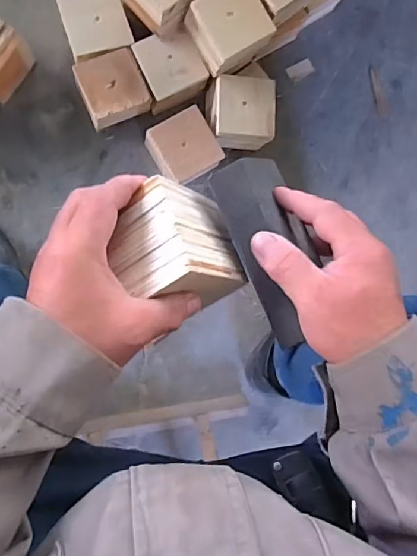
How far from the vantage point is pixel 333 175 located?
82.3 cm

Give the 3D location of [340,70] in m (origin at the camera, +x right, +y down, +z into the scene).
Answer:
(0.232, -0.365, 0.813)

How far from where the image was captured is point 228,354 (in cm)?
78.5

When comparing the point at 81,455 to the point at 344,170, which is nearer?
the point at 81,455

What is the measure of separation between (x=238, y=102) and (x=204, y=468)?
0.57m

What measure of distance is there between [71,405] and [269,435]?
0.56 meters

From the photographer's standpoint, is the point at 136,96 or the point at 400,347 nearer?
the point at 400,347

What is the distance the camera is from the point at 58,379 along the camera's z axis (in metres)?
0.28

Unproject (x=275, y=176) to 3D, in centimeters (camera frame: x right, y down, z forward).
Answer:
(5.5, -8.4, 38.6)

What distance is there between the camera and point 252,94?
2.329 ft

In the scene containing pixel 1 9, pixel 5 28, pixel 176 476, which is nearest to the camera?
pixel 176 476

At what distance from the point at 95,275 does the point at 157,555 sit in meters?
0.15

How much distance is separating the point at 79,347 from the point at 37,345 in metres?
0.02

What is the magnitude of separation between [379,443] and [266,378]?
0.41 meters

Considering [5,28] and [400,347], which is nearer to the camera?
[400,347]

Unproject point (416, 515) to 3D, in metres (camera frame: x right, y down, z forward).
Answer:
(0.122, 0.138, 0.296)

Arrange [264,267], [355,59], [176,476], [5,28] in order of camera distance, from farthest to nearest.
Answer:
1. [355,59]
2. [5,28]
3. [264,267]
4. [176,476]

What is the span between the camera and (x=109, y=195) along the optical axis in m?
0.32

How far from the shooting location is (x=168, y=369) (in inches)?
31.01

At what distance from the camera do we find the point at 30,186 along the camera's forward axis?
0.74m

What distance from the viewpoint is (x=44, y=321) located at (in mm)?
286

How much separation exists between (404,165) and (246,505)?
74.4cm

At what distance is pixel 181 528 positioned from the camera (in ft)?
0.80
